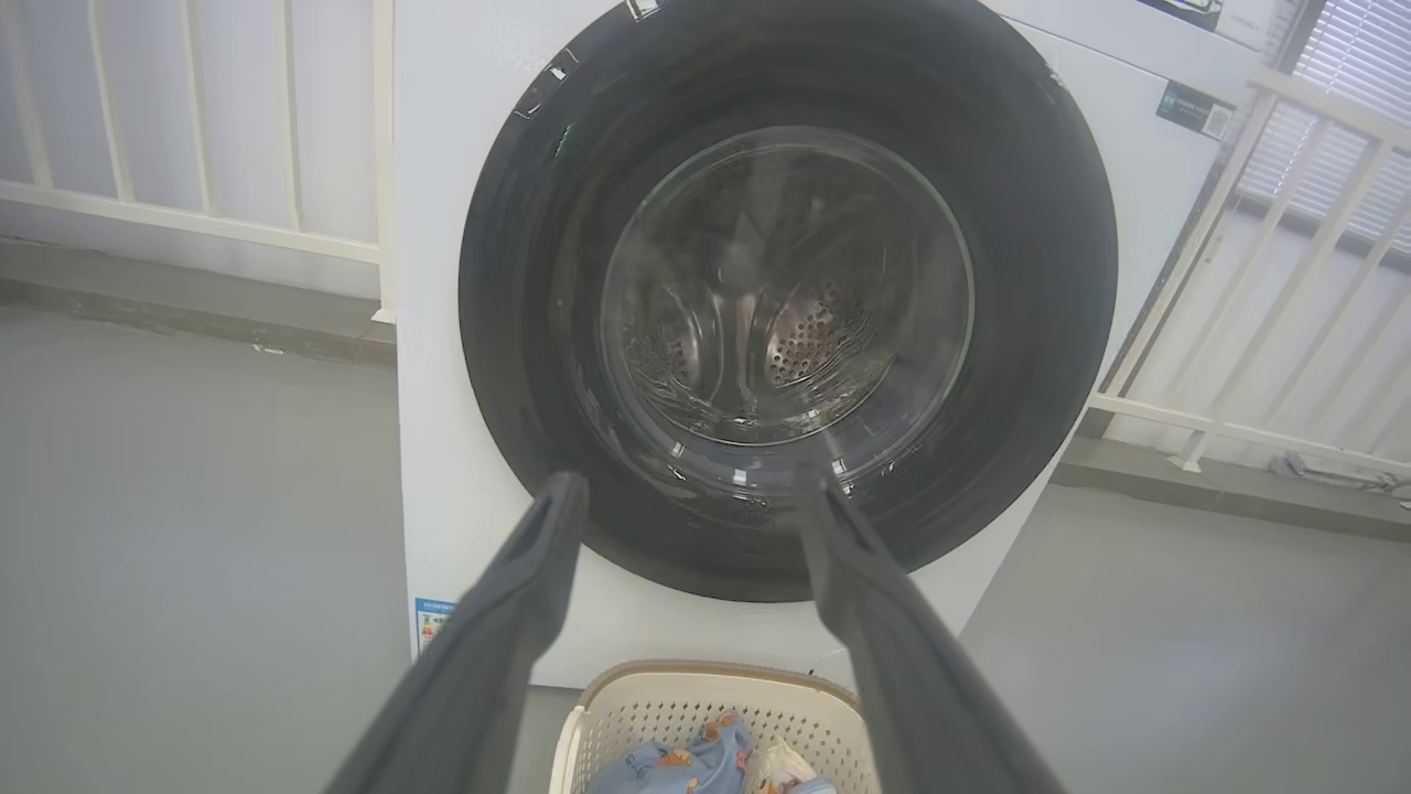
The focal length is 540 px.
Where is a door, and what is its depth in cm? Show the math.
Position in the image: (1047, 277)
Edge pixels: (459, 301), (1113, 301)
Span in pixels = 1113 - 459 = 654 px
True span ≈ 43.8 cm
Depth = focal length * true span / span in pixels = 540 * 43.8 / 654 = 36.2 cm
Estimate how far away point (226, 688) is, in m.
0.486
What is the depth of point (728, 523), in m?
0.445
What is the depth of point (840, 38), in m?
0.303
